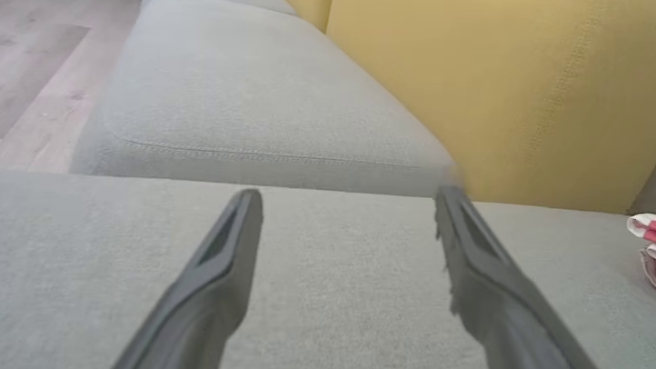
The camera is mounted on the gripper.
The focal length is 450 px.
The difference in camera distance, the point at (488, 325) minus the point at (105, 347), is -16.0 centimeters.
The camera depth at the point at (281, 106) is 66.6 centimeters.
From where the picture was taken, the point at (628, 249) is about 47.2 centimeters away.
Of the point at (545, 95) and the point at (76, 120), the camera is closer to the point at (545, 95).
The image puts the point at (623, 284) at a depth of 39.7 centimeters.
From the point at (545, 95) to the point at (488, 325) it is 64.3 centimeters.
